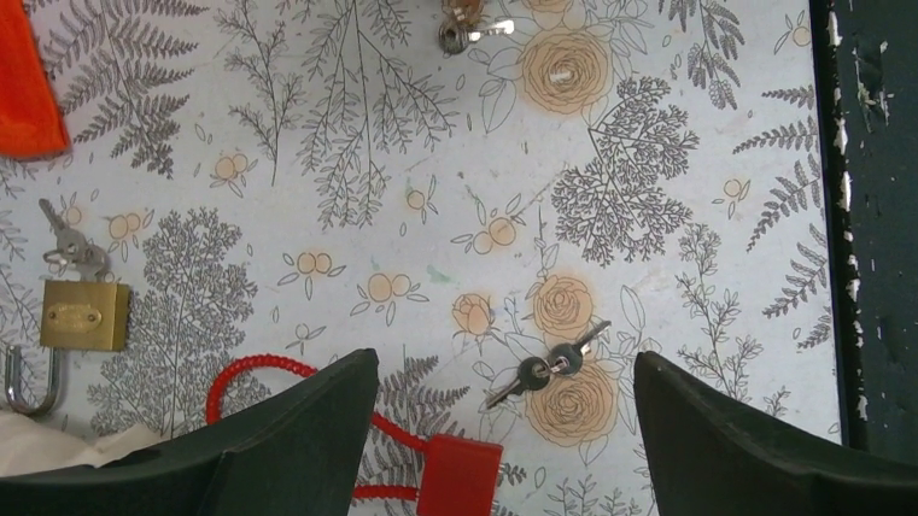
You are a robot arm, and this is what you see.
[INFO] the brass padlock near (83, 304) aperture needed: 3.6 cm
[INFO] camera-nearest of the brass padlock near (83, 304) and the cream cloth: the cream cloth
